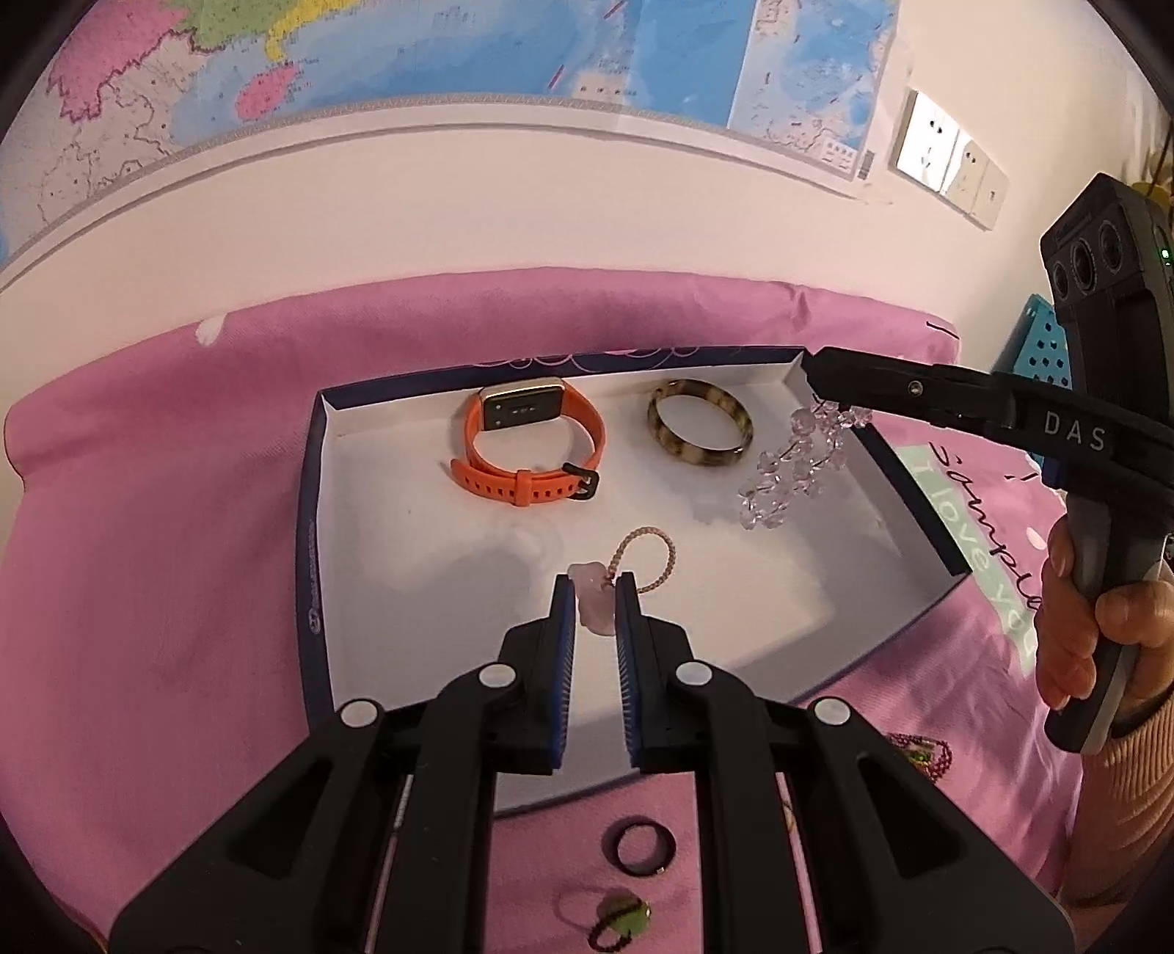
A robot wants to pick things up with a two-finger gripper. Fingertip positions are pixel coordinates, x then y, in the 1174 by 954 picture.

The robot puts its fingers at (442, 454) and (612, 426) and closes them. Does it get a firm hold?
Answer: Yes

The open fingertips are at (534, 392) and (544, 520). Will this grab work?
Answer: No

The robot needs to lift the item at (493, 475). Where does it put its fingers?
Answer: [[441, 443], [624, 458]]

